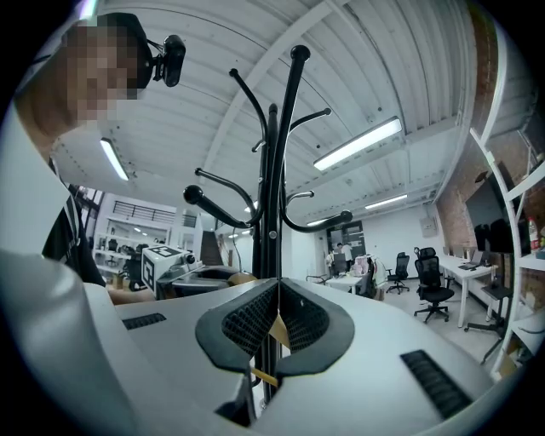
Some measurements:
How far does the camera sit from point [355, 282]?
6.6 feet

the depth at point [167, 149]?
5.5 feet

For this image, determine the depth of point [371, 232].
14.6 feet

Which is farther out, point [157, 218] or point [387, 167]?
point [157, 218]

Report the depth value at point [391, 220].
12.8 feet

